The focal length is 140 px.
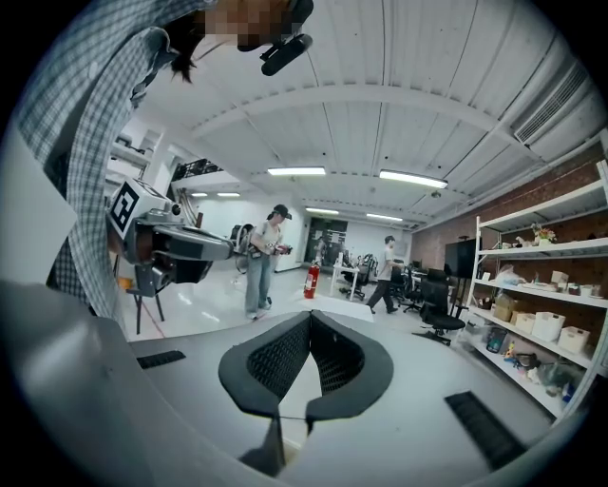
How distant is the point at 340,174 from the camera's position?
308.1 cm

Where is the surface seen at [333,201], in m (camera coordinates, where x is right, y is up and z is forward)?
(0.759, 1.487, 4.906)

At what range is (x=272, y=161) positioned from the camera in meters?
2.920

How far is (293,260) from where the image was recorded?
5.466 m

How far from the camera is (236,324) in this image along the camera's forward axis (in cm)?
144.2

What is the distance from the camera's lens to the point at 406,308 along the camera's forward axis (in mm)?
2734

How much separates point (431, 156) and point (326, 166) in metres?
2.032

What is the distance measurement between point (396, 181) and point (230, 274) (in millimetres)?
4555

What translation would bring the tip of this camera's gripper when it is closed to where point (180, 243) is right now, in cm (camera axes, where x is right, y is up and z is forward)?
(-14.5, 5.4, 2.5)

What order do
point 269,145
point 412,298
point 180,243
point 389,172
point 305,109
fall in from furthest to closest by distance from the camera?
point 412,298 → point 269,145 → point 389,172 → point 305,109 → point 180,243

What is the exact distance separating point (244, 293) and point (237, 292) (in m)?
0.141

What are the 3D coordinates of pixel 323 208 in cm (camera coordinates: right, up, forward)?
(39.9, 123.8, 502.8)

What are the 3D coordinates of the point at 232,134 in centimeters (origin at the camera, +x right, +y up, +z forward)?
(-146.3, 199.2, 205.8)

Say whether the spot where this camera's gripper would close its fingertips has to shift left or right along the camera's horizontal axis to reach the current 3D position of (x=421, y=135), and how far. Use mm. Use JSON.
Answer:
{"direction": "right", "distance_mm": 1522}

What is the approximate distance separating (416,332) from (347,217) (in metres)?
4.280

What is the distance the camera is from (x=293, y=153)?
258.6 centimetres

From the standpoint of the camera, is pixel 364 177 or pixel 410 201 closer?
pixel 364 177

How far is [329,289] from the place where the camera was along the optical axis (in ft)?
12.443

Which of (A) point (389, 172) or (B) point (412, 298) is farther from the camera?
(B) point (412, 298)

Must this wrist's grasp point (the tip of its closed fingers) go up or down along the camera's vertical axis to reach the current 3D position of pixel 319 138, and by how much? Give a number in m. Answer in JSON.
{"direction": "up", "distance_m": 1.781}

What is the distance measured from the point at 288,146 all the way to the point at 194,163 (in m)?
5.510

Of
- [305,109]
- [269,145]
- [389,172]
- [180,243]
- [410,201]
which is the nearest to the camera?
[180,243]

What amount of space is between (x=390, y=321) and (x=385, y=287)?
2.088 ft

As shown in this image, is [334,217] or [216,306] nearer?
[216,306]

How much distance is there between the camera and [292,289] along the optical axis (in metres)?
3.274

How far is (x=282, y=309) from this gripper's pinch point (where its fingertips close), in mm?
2309

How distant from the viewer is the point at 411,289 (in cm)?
278.4
